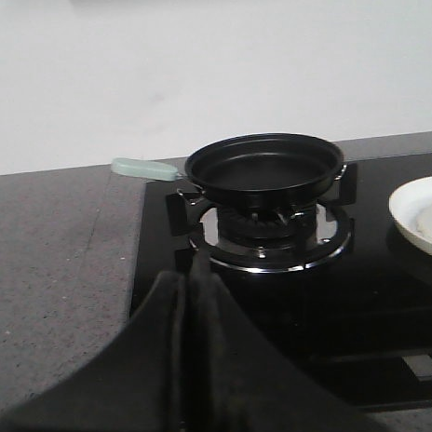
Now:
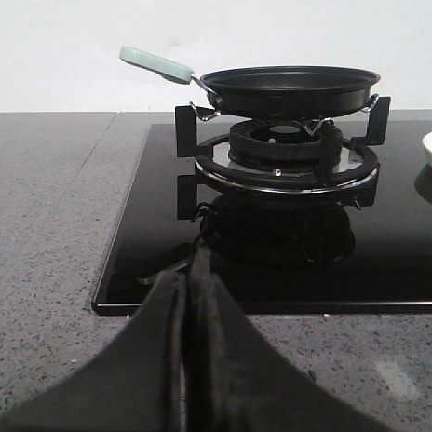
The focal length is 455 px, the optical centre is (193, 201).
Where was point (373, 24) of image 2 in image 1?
[345, 66]
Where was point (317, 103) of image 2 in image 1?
[288, 198]
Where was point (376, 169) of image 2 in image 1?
[350, 232]
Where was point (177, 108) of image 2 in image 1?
[167, 197]
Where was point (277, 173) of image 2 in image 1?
[261, 253]
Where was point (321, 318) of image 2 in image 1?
hidden
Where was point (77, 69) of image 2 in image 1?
[73, 130]
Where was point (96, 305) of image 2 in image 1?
hidden
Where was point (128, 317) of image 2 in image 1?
hidden
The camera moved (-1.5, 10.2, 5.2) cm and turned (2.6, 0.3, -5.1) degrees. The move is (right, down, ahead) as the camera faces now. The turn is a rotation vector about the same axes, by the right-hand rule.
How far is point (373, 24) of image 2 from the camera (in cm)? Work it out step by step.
Same point in image 1: (345, 66)
Lens distortion: small
With the camera's turn undone = (345, 66) rotated by (-2.6, -0.3, 5.1) degrees = (351, 102)
Parallax in y = 102 - 24 = 78 px
Pixels from centre = 102 - 201 = -99 px
Depth = (focal length * move down - pixels from centre * move ahead) / parallax = (455 * 10.2 - (-99) * 5.2) / 78 = (4641 - (-514.8)) / 78 = 5155.8 / 78 = 66.1 cm
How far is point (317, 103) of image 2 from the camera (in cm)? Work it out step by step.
Same point in image 1: (288, 198)
Lens distortion: small
With the camera's turn undone = (288, 198) rotated by (-2.6, -0.3, 5.1) degrees = (285, 227)
Parallax in y = 227 - 103 = 124 px
Pixels from centre = 227 - 201 = 26 px
Depth = (focal length * move down - pixels from centre * move ahead) / parallax = (455 * 10.2 - 26 * 5.2) / 124 = (4641 - 135.2) / 124 = 4505.8 / 124 = 36.3 cm
